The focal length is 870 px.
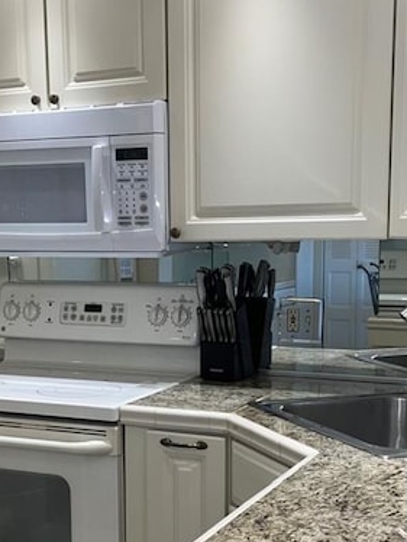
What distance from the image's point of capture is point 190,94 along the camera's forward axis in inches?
103

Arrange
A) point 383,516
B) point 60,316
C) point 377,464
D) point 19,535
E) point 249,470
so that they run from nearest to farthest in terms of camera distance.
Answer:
point 383,516 < point 377,464 < point 249,470 < point 19,535 < point 60,316

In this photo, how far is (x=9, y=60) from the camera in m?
2.81

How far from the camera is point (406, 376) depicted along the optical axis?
264 centimetres

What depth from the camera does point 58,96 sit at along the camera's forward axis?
109 inches

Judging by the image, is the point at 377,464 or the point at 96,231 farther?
the point at 96,231

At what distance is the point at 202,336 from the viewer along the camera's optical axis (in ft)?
9.22

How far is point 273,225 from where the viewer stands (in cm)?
254

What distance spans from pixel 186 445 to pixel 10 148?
1.12 m

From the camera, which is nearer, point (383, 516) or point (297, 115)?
point (383, 516)

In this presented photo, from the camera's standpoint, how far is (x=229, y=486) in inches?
89.2

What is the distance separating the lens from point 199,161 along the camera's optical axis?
2618mm

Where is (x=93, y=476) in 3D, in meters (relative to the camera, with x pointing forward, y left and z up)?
(2.43, 0.32, -0.59)

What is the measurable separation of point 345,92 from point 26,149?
3.24ft

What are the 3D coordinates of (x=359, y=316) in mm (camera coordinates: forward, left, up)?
(2807, -495, -149)

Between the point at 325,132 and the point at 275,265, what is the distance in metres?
0.54

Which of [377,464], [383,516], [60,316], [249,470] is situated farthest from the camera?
[60,316]

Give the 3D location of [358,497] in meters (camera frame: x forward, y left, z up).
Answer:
(1.52, -0.27, -0.40)

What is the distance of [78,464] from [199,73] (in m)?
1.18

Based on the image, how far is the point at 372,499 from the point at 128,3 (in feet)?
5.66

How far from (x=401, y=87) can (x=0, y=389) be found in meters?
1.46

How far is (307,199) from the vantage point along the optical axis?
2501 millimetres

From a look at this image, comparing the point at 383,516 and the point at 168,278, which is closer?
the point at 383,516
